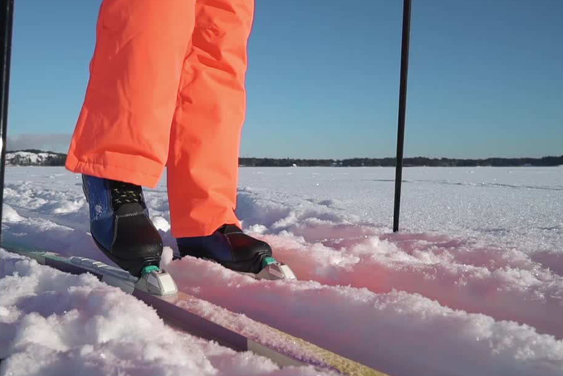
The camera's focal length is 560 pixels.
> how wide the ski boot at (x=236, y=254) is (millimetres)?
94 millimetres
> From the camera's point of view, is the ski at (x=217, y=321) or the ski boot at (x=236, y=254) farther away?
the ski boot
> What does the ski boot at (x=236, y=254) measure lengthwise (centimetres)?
29.2 centimetres
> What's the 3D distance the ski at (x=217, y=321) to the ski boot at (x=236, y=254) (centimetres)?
39.6 centimetres
